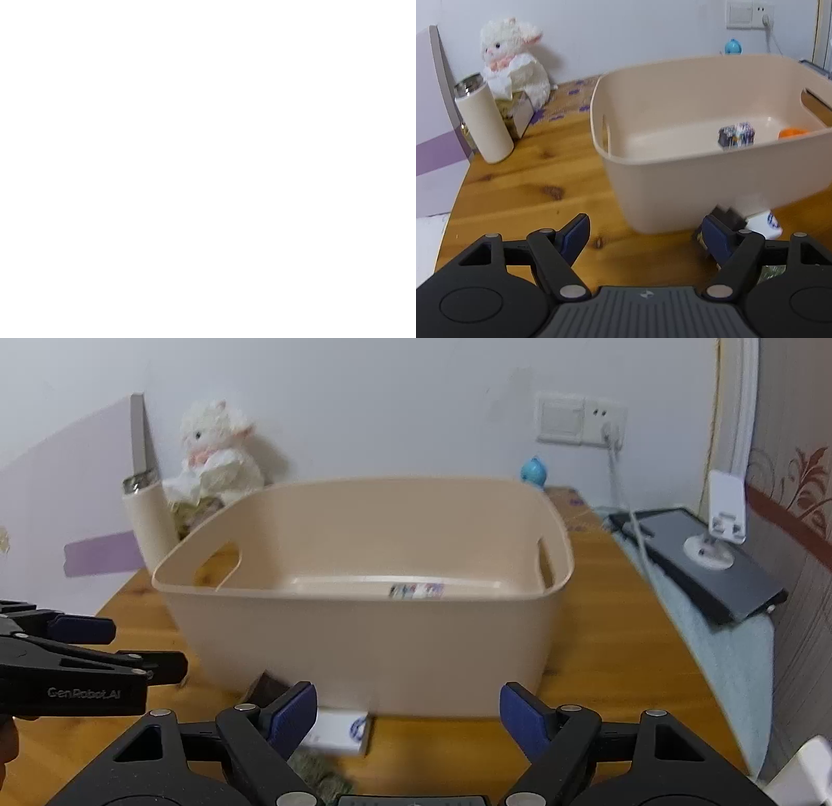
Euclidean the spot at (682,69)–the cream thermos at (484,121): 32.1 centimetres.
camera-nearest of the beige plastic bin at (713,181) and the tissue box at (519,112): The beige plastic bin.
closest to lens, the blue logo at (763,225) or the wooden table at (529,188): The blue logo.
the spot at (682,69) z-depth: 32.5 centimetres.
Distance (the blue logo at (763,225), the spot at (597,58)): 56.0 centimetres.
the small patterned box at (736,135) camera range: 32.2 centimetres.
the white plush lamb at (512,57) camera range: 46.6 centimetres.
